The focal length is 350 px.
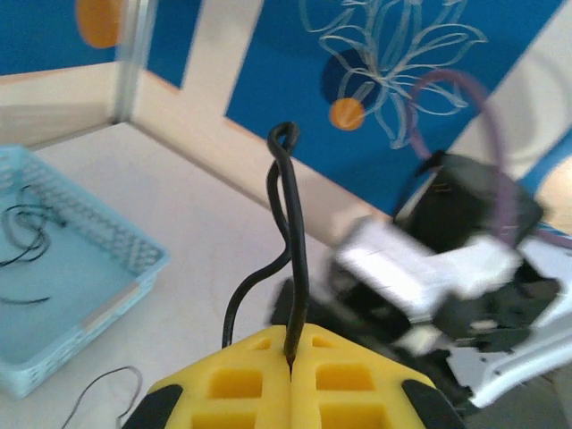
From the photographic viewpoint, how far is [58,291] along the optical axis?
45.0 cm

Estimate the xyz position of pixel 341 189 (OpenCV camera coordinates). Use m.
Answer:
(0.113, -0.051, 0.718)

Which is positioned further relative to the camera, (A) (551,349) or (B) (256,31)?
(B) (256,31)

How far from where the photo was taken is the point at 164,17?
27.31 inches

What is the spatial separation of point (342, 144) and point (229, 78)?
10.38 inches

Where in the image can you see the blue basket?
(134,268)

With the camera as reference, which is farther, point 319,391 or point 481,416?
point 481,416

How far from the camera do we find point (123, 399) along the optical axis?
39.4 centimetres

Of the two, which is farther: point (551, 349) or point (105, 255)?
point (105, 255)

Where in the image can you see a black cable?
(290,223)

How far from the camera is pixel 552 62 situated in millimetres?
507

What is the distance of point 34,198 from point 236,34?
447mm

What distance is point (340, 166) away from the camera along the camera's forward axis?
69.8 cm

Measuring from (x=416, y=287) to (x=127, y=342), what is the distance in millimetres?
425

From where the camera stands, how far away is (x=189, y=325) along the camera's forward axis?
494mm

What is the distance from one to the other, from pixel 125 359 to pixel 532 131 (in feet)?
2.22

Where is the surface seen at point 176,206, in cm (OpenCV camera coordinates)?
(-20.8, -1.5, 66.5)

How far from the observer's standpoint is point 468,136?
591 millimetres

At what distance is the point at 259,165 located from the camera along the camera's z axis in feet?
2.51
